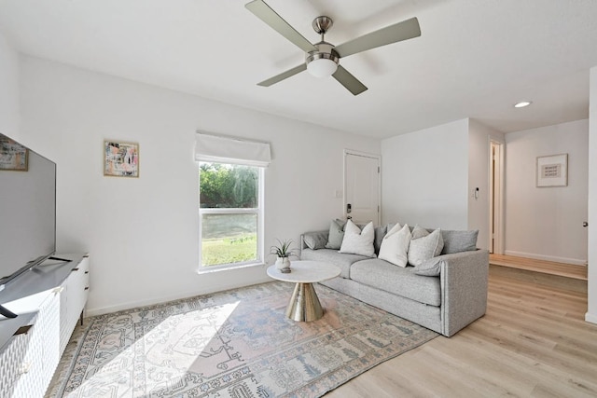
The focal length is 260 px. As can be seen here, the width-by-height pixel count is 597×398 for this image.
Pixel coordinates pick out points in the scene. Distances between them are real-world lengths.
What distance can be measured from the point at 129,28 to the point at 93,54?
0.63 meters

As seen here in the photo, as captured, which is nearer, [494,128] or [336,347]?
[336,347]

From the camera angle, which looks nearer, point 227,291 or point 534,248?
point 227,291

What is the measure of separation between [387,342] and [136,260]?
254 cm

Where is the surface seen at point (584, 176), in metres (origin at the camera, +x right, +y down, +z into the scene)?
(4.35, -0.34, 3.98)

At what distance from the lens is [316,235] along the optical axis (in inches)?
154

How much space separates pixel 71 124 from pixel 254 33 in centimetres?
193

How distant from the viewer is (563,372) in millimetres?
1742

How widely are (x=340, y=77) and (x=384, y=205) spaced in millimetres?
3450

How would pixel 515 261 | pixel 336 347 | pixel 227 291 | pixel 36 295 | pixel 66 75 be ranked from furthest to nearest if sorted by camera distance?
pixel 515 261 > pixel 227 291 > pixel 66 75 > pixel 336 347 > pixel 36 295

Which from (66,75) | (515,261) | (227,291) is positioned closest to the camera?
(66,75)

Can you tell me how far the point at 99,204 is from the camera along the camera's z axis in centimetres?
255

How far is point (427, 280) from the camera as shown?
7.65 ft

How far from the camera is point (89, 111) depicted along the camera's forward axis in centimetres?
251

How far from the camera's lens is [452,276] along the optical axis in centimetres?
224

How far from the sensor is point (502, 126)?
4.27 meters

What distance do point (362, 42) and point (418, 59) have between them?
2.95 ft

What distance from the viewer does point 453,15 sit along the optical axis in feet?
5.65

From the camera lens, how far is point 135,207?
8.94 feet

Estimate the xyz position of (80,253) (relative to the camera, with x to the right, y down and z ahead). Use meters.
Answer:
(-2.03, 0.50, 2.44)

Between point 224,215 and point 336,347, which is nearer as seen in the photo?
point 336,347

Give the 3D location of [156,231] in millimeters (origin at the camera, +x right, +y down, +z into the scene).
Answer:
(-1543, 354, 2840)

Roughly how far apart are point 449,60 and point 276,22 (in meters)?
1.64
